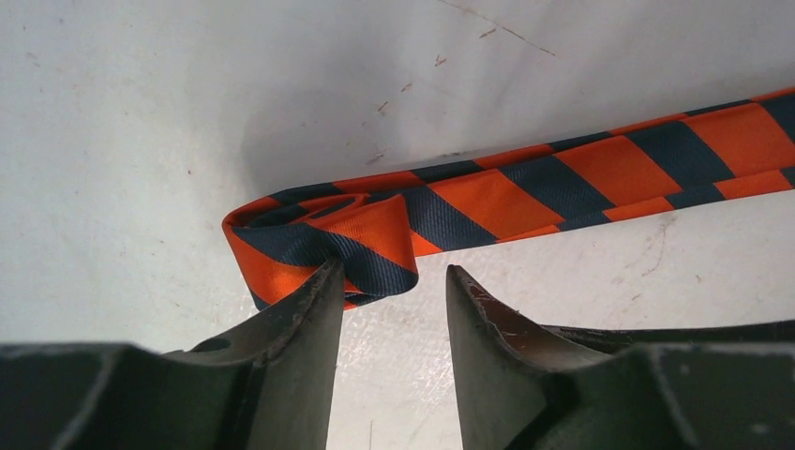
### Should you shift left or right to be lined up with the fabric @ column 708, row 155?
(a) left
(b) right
(b) right

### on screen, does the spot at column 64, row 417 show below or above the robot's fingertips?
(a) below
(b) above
(a) below

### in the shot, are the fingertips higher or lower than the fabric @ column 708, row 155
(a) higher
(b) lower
(b) lower

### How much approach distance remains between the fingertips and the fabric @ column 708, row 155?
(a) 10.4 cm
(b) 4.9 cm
(b) 4.9 cm

